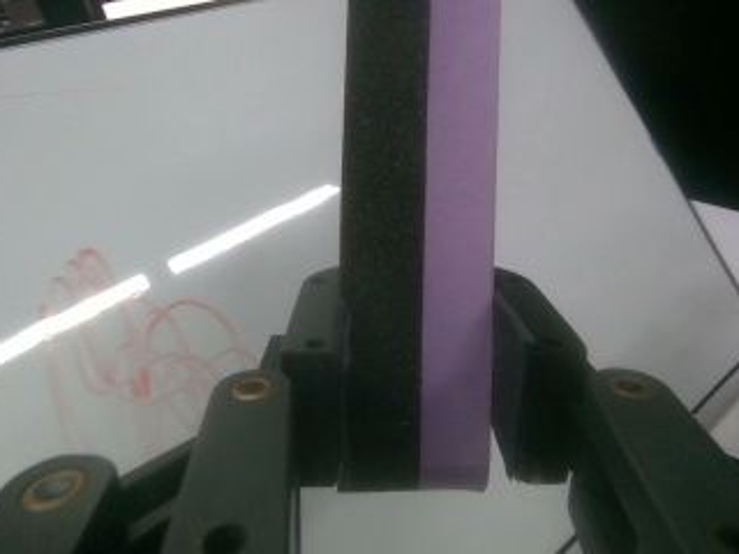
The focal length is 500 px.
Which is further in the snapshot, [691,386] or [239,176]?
[691,386]

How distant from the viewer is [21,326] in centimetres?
17.0

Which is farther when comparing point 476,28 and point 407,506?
point 407,506

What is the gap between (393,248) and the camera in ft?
0.282

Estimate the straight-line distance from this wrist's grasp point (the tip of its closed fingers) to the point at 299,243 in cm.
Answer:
10.9

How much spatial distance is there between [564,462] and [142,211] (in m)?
0.175

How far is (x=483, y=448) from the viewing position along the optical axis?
84mm

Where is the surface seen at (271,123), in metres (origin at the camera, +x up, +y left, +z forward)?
(0.068, 0.044, 0.223)

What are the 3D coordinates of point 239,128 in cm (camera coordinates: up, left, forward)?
(6.5, 5.7, 21.7)

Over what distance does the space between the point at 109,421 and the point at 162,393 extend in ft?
0.063

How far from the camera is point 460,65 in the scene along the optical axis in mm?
88

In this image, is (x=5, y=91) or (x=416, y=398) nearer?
(x=416, y=398)

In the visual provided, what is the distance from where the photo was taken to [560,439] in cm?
7.5

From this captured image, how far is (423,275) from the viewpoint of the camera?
0.084m

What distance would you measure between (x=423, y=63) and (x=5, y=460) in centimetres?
17.5

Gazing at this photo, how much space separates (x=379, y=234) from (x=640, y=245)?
0.258m

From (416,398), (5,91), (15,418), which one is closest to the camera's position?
(416,398)

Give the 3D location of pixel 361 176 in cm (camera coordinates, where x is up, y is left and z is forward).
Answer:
(1.7, 0.1, 8.7)

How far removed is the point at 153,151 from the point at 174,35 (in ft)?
0.184

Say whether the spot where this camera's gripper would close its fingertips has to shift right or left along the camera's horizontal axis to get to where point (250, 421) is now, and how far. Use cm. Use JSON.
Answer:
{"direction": "left", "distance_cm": 2.4}

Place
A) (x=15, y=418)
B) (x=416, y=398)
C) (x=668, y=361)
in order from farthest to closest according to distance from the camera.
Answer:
(x=668, y=361) → (x=15, y=418) → (x=416, y=398)

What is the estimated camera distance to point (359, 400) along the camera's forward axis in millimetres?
83

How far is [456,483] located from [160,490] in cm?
4.6

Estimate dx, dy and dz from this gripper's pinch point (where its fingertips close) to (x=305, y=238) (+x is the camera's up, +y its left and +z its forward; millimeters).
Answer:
(24, 36, 102)

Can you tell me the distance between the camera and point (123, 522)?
60mm

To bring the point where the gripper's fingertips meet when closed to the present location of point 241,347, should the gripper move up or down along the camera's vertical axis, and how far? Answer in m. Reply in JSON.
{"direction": "down", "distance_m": 0.020}

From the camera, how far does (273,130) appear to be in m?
0.222
